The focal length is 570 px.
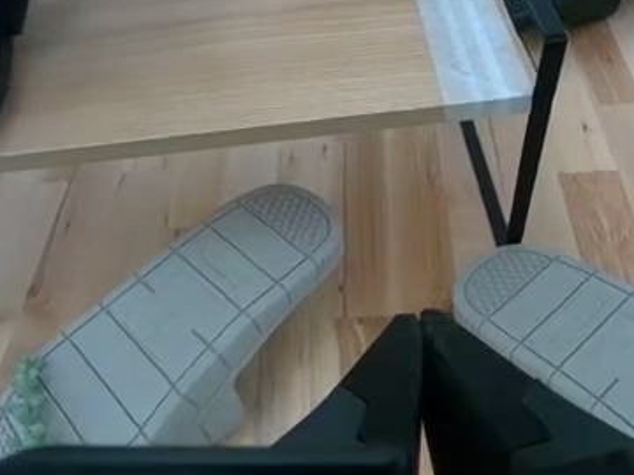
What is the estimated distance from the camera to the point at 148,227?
1.457 feet

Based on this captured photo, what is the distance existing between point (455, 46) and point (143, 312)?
221 mm

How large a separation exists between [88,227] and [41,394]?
0.177 metres

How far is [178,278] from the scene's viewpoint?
328 mm

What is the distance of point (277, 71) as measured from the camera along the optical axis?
30.4 centimetres

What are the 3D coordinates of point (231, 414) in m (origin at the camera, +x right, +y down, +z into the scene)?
(-0.046, 0.097, 0.317)

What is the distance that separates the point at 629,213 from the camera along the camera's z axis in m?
0.388

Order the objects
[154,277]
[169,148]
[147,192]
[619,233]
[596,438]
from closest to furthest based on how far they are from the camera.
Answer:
[596,438]
[169,148]
[154,277]
[619,233]
[147,192]

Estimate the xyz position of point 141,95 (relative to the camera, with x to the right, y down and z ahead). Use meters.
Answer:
(-0.090, -0.074, 0.306)

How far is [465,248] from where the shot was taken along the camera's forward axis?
0.389 m

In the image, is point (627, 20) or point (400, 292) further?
point (627, 20)

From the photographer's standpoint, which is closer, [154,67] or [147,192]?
[154,67]

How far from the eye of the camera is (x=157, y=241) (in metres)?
0.435

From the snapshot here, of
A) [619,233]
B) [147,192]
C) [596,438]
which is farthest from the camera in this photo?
[147,192]

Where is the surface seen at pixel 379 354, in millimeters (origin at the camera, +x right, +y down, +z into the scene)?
(9, 17, 83)

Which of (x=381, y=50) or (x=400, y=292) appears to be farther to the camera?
(x=400, y=292)

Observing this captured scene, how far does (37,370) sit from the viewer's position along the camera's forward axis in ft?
1.023

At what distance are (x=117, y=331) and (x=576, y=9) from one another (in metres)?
0.467

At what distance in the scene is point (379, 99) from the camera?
0.916 ft

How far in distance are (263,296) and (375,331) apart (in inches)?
3.31

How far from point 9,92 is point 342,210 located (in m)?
0.221

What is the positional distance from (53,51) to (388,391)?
1.111 ft

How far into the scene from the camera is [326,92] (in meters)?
0.289
